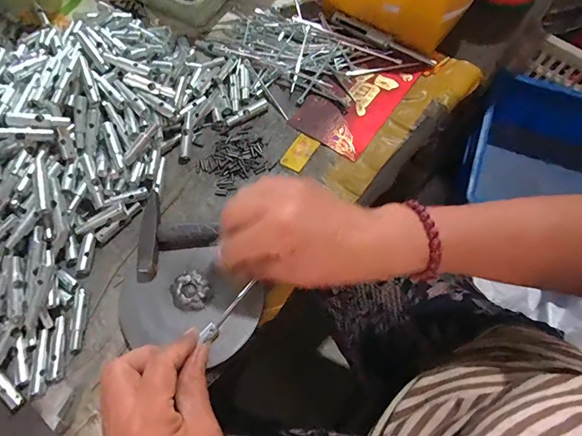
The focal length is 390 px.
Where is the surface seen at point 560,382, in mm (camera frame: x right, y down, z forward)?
(200, 121, 306)

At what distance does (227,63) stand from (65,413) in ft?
1.25

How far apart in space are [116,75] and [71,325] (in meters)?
0.25

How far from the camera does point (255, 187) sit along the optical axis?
309mm

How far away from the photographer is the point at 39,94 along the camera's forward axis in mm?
350

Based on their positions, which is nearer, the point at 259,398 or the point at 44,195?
the point at 44,195

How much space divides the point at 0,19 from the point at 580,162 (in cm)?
118.6

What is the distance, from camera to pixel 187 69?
0.43 metres

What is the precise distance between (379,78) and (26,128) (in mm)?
369

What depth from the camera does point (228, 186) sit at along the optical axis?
1.283ft

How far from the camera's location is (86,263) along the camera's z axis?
35.3cm

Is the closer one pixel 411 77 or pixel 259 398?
pixel 411 77

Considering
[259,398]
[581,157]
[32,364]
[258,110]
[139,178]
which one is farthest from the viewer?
[581,157]

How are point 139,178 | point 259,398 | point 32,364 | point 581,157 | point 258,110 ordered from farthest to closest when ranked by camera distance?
point 581,157
point 259,398
point 258,110
point 139,178
point 32,364

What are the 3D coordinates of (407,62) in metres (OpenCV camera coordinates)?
(0.136, -0.184, 0.451)

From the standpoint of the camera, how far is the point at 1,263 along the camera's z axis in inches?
12.89

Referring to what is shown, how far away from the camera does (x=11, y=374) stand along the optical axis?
0.32 meters

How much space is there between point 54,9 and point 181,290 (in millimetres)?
432

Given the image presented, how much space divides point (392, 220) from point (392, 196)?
1.949 feet

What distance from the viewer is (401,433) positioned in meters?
0.40

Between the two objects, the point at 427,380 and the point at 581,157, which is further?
the point at 581,157

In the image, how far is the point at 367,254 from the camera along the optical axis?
0.29m

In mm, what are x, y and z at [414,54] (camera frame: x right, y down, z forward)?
(145, -193, 451)
